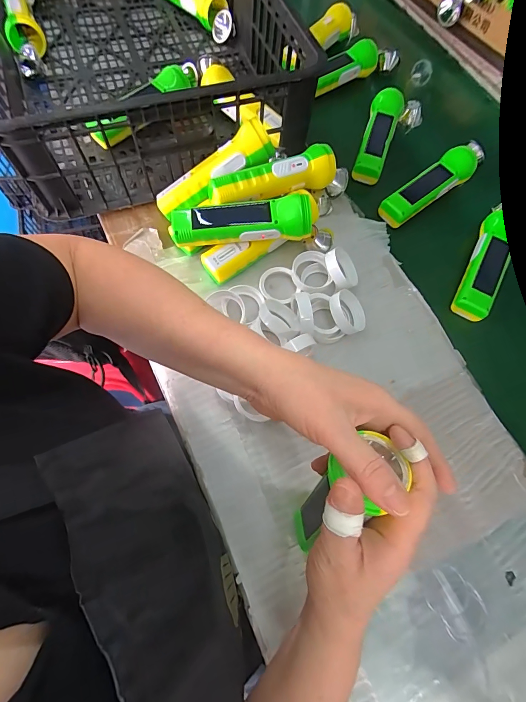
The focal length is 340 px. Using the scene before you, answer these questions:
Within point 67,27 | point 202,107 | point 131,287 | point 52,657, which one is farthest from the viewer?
point 67,27

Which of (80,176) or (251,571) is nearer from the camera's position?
(251,571)

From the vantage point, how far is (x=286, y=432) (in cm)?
37.3

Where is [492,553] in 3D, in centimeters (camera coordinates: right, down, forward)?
(22.4, 19.7, 33.1)

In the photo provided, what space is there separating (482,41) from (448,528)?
2.325 feet

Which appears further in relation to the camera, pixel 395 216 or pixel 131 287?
pixel 395 216

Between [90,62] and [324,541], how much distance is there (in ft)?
2.36

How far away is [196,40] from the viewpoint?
1.847 feet

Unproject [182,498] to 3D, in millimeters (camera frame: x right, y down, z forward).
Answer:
(-55, 101, 233)

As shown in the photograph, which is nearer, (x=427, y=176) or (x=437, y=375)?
(x=437, y=375)

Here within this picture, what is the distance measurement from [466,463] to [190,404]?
11.85 inches

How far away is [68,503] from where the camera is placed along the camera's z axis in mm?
169

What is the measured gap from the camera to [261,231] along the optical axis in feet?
1.27

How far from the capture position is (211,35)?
21.72 inches

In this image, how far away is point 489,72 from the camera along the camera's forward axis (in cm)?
54.6

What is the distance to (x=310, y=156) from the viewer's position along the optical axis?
40.4 cm

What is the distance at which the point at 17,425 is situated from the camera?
7.14 inches

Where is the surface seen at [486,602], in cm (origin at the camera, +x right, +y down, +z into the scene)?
(21.0, 23.7, 32.0)

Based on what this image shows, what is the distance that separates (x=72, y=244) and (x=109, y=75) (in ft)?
1.41

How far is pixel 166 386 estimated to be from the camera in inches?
15.03

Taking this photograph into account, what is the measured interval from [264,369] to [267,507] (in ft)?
0.61

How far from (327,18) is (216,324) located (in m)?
0.59

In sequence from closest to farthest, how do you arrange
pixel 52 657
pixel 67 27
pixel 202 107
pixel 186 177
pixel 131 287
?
pixel 52 657 → pixel 131 287 → pixel 202 107 → pixel 186 177 → pixel 67 27
